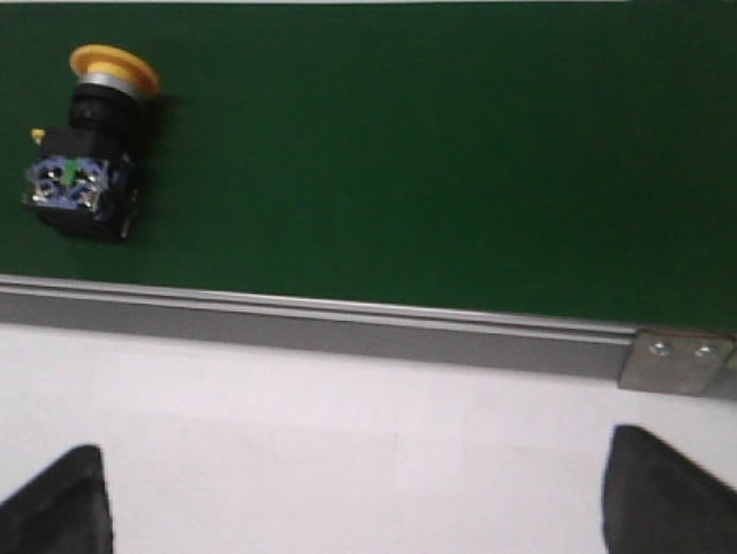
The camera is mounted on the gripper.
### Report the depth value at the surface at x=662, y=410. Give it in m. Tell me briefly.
Around 0.331 m.

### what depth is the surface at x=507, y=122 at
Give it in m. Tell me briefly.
Its depth is about 0.318 m.

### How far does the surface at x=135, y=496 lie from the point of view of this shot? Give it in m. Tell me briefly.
It's 0.355 m away.

